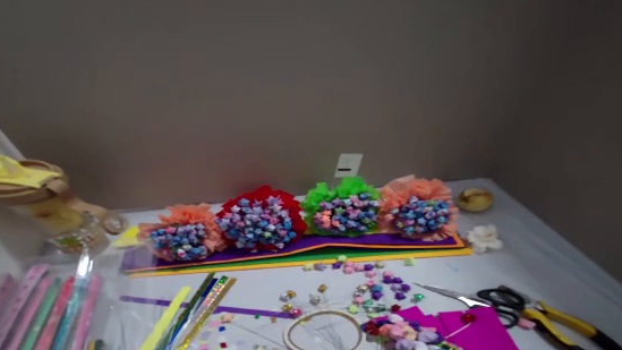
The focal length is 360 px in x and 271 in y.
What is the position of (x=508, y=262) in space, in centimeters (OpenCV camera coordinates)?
(29.1, 17.0, 50.3)

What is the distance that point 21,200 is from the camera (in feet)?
1.38

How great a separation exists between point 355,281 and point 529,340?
0.22 m

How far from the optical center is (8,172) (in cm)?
42.8

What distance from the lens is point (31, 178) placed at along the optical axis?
1.407ft

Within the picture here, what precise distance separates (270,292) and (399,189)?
0.28 metres

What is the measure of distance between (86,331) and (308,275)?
28.5cm

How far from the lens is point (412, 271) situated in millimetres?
478

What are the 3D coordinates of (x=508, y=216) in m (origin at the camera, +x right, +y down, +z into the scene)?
(0.332, 0.095, 0.597)

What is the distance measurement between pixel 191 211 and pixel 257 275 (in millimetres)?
149

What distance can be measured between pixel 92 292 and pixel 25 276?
0.12 meters

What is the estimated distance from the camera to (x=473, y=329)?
376 millimetres

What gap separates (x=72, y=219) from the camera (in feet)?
1.59

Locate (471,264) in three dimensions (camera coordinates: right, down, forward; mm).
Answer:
(235, 173, 497)

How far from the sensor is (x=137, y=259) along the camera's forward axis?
44.6cm

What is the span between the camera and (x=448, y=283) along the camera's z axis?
458 mm

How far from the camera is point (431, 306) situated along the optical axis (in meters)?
0.42
